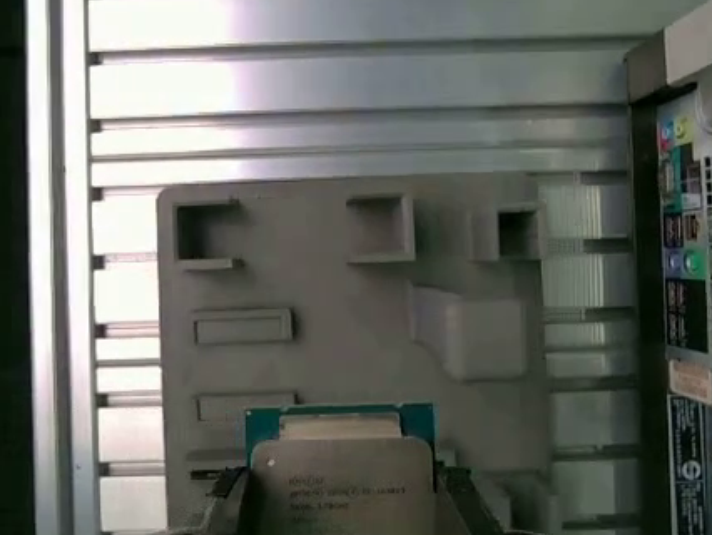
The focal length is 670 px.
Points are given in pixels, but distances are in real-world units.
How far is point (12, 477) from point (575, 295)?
1.15 metres

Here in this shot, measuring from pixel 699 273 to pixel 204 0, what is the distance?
0.31 meters

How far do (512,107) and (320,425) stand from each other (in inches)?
11.05

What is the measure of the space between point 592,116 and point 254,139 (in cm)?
19.8

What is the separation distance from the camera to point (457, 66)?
38.6 centimetres

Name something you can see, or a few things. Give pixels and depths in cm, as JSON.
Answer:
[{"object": "slatted table", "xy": [356, 44], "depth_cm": 38.2}, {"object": "grey tray", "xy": [323, 278], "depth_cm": 37.7}]

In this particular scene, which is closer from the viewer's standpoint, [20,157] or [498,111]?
[498,111]

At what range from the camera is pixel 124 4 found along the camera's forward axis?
372mm

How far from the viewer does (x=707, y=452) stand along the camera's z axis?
380mm

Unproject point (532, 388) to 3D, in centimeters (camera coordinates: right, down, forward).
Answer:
(9.9, 6.8, 38.8)

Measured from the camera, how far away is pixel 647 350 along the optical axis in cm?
38.1

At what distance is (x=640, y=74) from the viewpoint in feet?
1.18

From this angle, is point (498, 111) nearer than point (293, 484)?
No

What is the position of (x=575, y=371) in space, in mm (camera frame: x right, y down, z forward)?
(126, 60, 394)

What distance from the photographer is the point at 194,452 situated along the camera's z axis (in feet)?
1.22

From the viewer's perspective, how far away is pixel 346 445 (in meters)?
0.15

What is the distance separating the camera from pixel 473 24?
386mm

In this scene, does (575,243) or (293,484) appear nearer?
(293,484)
